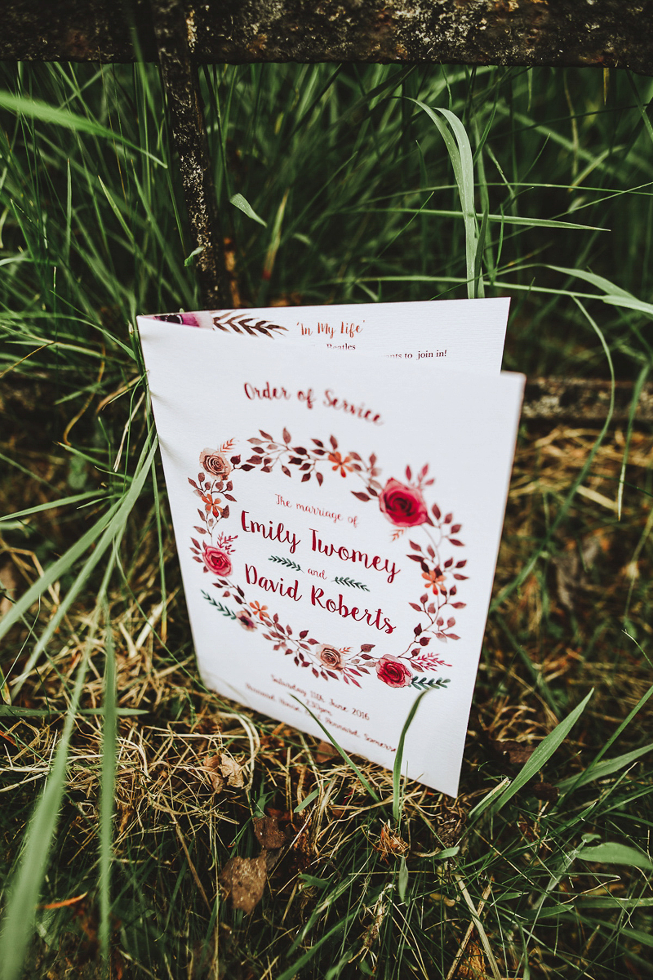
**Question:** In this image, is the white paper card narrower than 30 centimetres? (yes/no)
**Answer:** yes

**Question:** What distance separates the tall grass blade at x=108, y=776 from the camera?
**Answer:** approximately 22.9 centimetres

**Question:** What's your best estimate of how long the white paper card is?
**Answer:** approximately 20.4 centimetres

